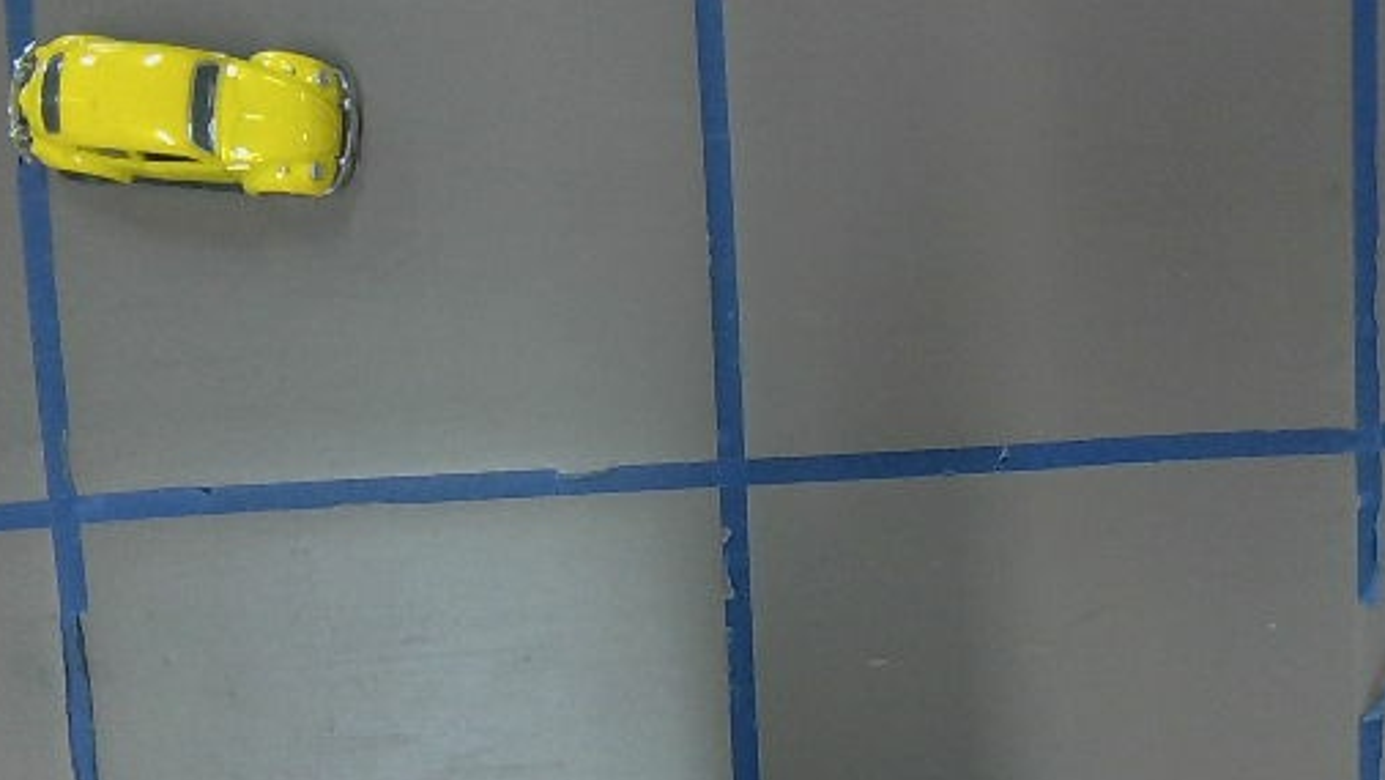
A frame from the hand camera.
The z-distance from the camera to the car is 17 inches.
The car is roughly 2 inches across.
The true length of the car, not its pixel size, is 5 inches.
